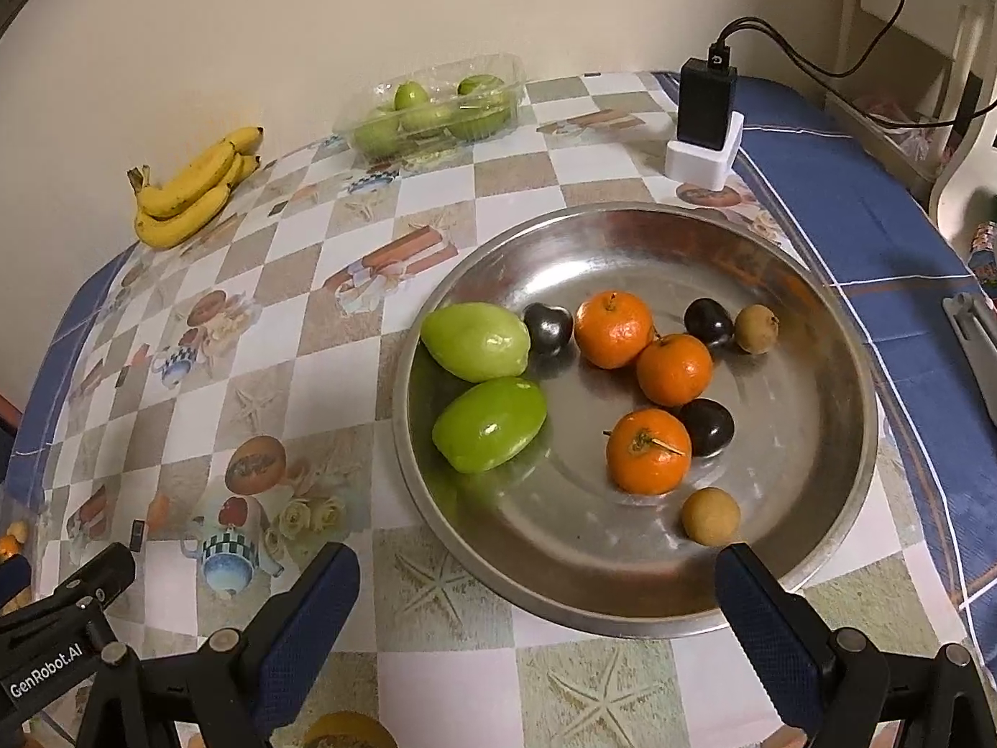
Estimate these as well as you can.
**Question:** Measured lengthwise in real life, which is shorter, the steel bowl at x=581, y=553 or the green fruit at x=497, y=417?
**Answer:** The green fruit.

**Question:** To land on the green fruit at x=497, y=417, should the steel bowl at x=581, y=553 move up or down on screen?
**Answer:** Up.

